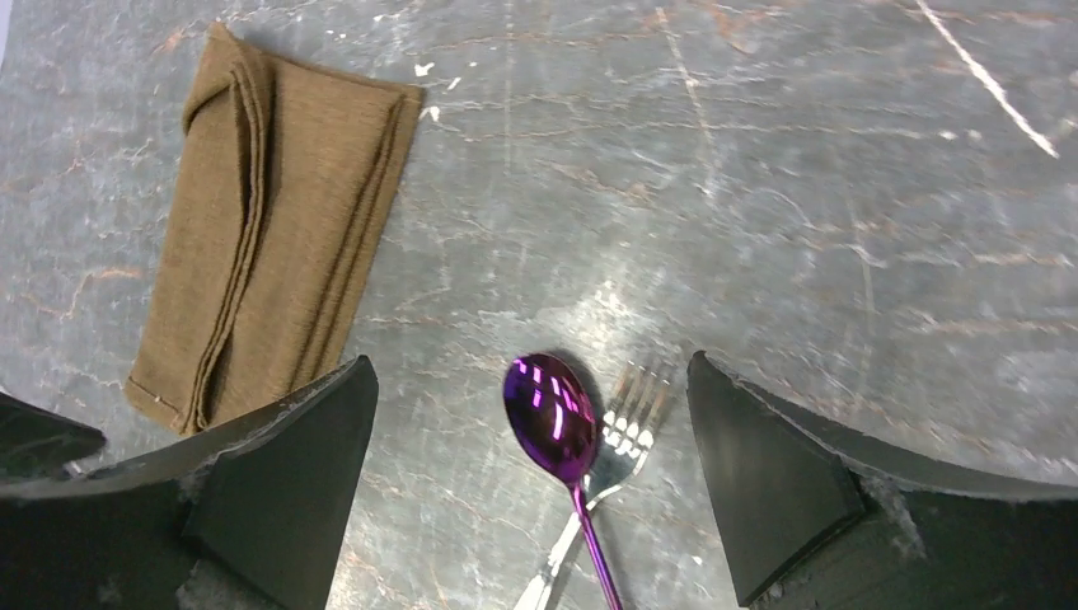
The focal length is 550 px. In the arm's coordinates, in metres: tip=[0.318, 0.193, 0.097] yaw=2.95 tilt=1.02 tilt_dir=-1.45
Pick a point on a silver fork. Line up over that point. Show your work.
Silver fork: at (631, 420)
Spot straight below the gripper: (628, 357)
Error right in the image ≈ 0.001 m
Error up in the image ≈ -0.025 m
Image right, in the arm's axes = (cos(yaw), sin(yaw)) = (cos(2.95), sin(2.95)) = (-0.982, 0.190)
Image up, in the arm's axes = (-sin(yaw), cos(yaw)) = (-0.190, -0.982)
Move = error right × image right + error up × image up = 0.001 × (-0.982, 0.190) + (-0.025) × (-0.190, -0.982) = (0.004, 0.025) m
Target = tip + move = (0.318, 0.193) + (0.004, 0.025) = (0.322, 0.218) m
Distance to move = √(0.004² + 0.025²) = 0.025 m
Lined up to begin with (within 0.02 m)? 0.025 ≥ 0.02, so no
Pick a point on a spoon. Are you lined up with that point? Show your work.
Spoon: at (548, 406)
Spot straight below the gripper: (628, 357)
Error right in the image ≈ -0.027 m
Error up in the image ≈ -0.018 m
Image right, in the arm's axes = (cos(yaw), sin(yaw)) = (cos(2.95), sin(2.95)) = (-0.982, 0.190)
Image up, in the arm's axes = (-sin(yaw), cos(yaw)) = (-0.190, -0.982)
Move = error right × image right + error up × image up = -0.027 × (-0.982, 0.190) + (-0.018) × (-0.190, -0.982) = (0.030, 0.013) m
Target = tip + move = (0.318, 0.193) + (0.030, 0.013) = (0.348, 0.206) m
Distance to move = √(0.030² + 0.013²) = 0.033 m
Lined up (within 0.02 m)? 0.033 ≥ 0.02, so no
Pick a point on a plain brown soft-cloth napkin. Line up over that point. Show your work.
Plain brown soft-cloth napkin: at (298, 127)
Spot straight below the gripper: (628, 357)
Error right in the image ≈ -0.183 m
Error up in the image ≈ 0.125 m
Image right, in the arm's axes = (cos(yaw), sin(yaw)) = (cos(2.95), sin(2.95)) = (-0.982, 0.190)
Image up, in the arm's axes = (-sin(yaw), cos(yaw)) = (-0.190, -0.982)
Move = error right × image right + error up × image up = -0.183 × (-0.982, 0.190) + 0.125 × (-0.190, -0.982) = (0.156, -0.158) m
Target = tip + move = (0.318, 0.193) + (0.156, -0.158) = (0.474, 0.035) m
Distance to move = √(0.156² + (-0.158)²) = 0.222 m
Lined up to begin with (within 0.02 m)? 0.222 ≥ 0.02, so no
